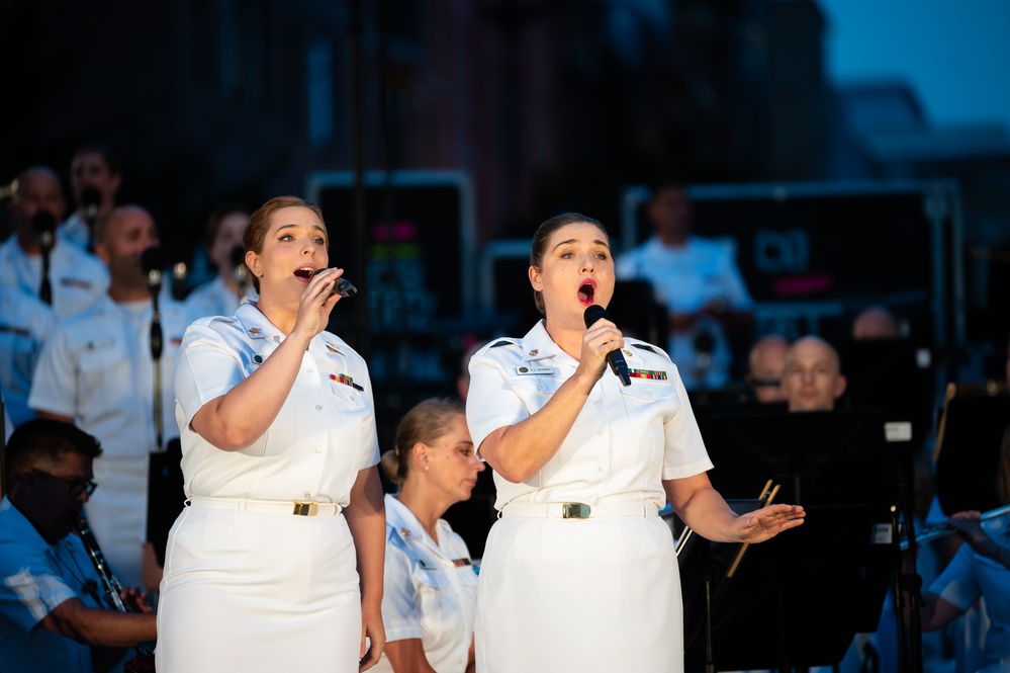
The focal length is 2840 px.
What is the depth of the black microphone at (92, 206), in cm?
1479.7
